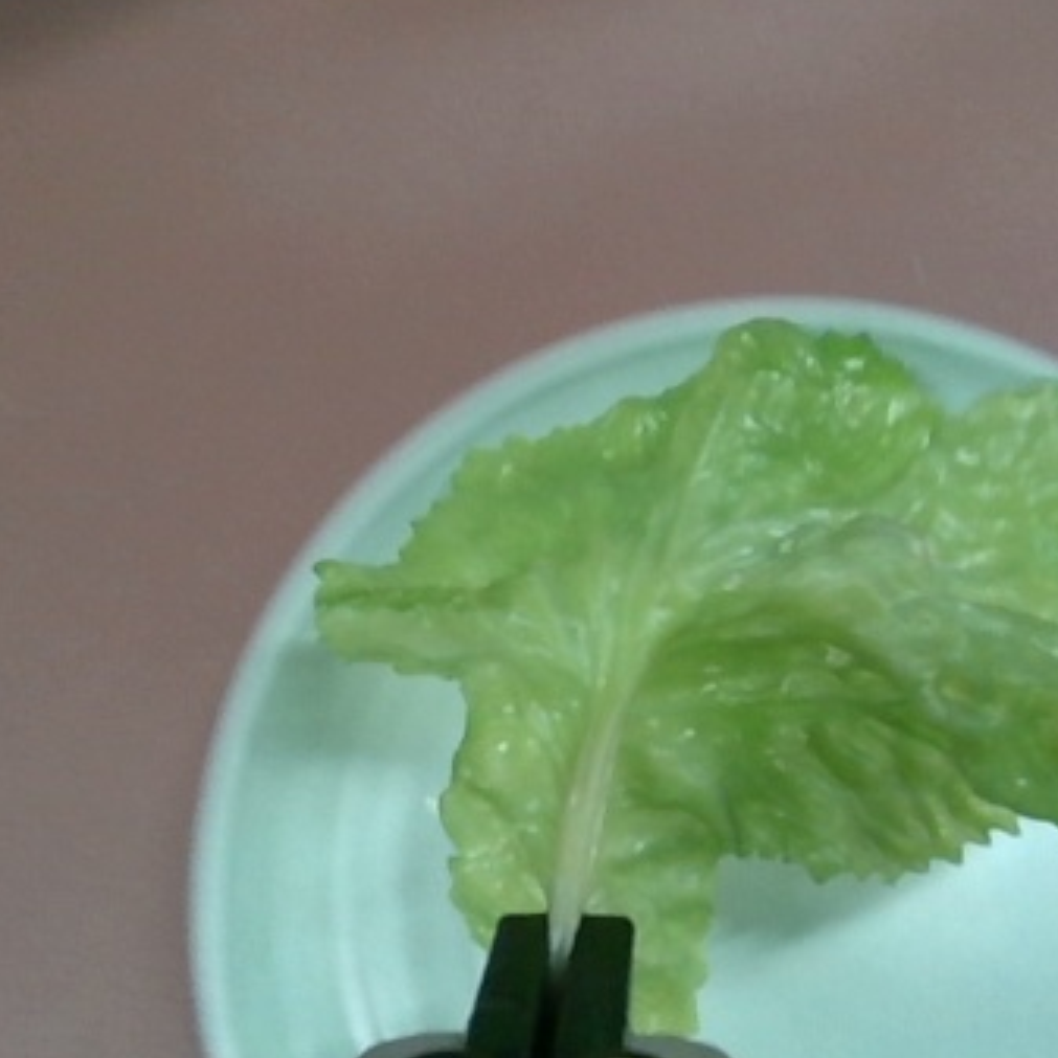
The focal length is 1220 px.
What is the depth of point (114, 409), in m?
0.253
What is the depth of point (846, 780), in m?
0.165
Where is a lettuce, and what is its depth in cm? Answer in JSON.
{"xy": [811, 616], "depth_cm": 15.7}
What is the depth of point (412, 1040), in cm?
13.0
